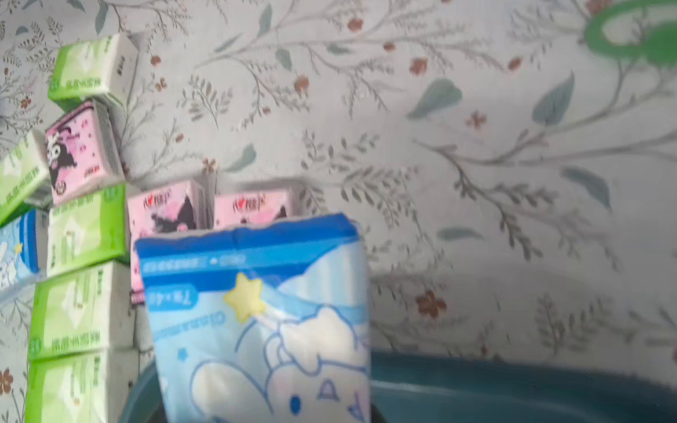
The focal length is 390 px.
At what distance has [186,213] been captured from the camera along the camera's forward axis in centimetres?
24.0

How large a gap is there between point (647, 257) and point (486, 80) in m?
0.11

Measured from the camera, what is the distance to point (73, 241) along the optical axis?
252 millimetres

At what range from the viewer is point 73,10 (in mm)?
364

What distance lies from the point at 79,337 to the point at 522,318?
260mm

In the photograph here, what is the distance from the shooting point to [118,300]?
0.24 metres

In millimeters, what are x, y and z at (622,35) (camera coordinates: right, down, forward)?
(147, -88, 239)

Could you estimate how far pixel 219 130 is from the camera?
28.4 centimetres

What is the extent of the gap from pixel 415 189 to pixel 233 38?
0.18 meters

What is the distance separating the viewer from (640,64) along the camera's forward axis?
23.4 centimetres

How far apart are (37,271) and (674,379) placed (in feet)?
1.24

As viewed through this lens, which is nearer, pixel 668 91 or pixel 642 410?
pixel 642 410

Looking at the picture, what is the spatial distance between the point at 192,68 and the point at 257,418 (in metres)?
0.30

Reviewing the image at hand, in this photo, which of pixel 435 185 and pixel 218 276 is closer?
pixel 218 276

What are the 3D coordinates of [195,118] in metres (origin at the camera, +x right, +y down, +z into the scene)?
(-0.114, -0.069, 0.293)

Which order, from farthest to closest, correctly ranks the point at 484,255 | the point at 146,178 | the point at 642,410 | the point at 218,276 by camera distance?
the point at 146,178, the point at 484,255, the point at 642,410, the point at 218,276

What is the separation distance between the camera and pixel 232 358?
70 millimetres

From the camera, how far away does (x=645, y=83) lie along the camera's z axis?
23.2 cm

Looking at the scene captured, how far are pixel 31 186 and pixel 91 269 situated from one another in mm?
106

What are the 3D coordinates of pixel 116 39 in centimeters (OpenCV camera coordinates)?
(-18.7, -13.6, 29.7)

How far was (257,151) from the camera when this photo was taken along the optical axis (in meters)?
0.27

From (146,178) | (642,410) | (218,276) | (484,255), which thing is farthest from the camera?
(146,178)
